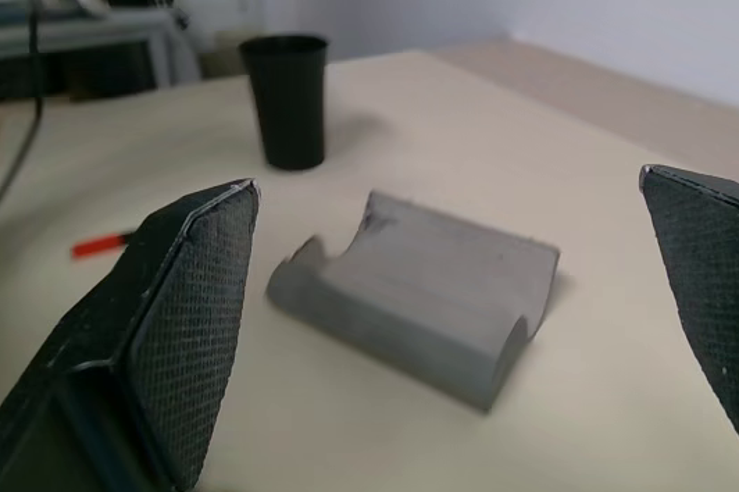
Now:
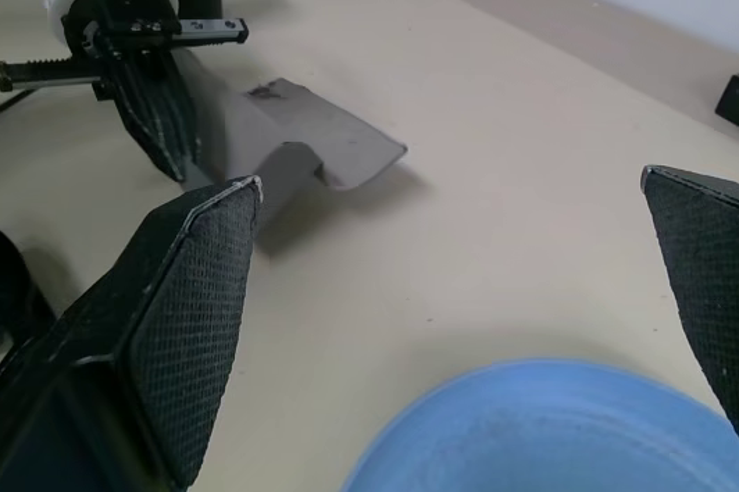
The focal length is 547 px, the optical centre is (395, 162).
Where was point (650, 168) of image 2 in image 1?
on the gripper
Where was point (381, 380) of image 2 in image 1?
out of view
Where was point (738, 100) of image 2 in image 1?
out of view
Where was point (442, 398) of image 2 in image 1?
out of view
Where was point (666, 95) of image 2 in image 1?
out of view
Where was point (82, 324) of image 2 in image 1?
on the gripper
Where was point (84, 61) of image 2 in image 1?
hidden
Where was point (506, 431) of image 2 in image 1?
out of view
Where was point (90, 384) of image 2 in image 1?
on the gripper
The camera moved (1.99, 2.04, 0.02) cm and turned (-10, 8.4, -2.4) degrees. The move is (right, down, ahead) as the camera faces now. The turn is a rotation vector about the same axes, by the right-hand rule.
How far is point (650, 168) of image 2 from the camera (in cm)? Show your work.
Same point in image 1: it moves with the camera, so can't triangulate
Depth: about 10.0 cm
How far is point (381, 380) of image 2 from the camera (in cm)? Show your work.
Same point in image 1: out of view, so can't triangulate
Depth: about 25.2 cm
